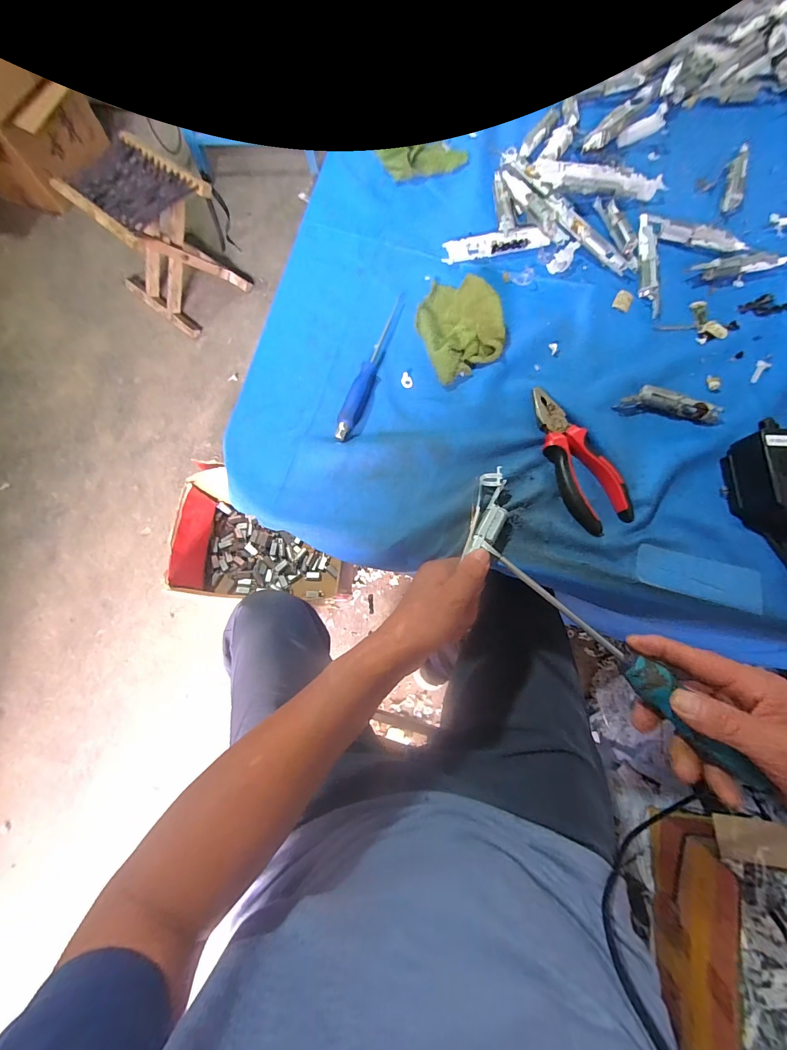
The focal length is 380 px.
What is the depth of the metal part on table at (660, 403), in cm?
40.1
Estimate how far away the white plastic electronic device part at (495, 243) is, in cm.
46.1
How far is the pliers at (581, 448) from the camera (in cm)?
38.4
